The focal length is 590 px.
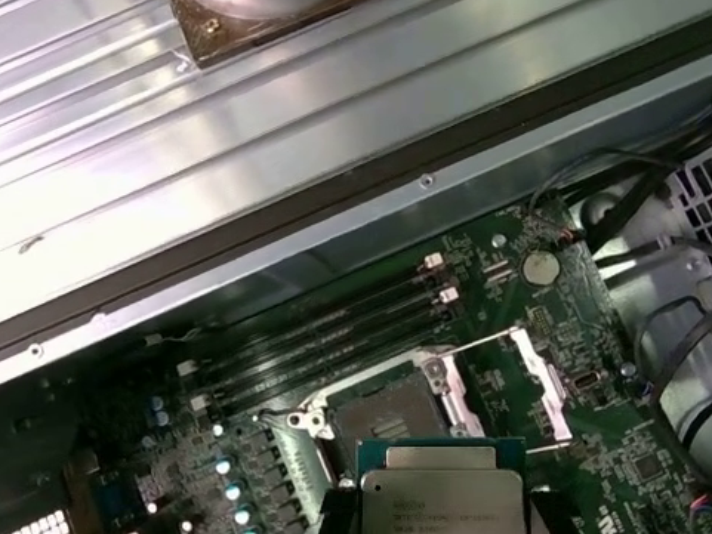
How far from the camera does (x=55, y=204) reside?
1.287ft

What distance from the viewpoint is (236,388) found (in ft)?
1.102

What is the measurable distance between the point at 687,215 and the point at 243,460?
0.951 feet

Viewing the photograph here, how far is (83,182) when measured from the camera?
0.392 meters

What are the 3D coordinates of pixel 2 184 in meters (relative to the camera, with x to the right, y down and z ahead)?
(-0.230, -0.054, 0.397)

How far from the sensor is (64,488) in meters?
0.310

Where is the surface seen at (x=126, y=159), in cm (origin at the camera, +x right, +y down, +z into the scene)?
(-14.8, -7.0, 39.1)

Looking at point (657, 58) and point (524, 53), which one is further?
point (524, 53)

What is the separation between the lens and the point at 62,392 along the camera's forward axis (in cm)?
29.3

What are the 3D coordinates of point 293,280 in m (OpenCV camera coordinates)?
(-0.031, 0.007, 0.302)

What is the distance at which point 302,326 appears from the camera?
33.6 centimetres

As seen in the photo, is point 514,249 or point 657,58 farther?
point 514,249

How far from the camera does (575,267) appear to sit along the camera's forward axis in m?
0.324

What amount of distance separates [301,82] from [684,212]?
25.0 cm

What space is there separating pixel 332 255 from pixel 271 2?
0.614 ft

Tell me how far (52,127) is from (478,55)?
283mm

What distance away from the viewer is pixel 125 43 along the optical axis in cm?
40.1

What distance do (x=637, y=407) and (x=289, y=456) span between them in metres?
0.195

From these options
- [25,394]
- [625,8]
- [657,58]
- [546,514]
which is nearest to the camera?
[546,514]

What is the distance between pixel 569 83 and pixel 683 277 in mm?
201

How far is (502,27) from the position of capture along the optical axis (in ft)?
1.213

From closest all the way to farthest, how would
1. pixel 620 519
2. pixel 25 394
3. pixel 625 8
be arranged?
1. pixel 25 394
2. pixel 620 519
3. pixel 625 8

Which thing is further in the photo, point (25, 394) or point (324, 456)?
point (324, 456)
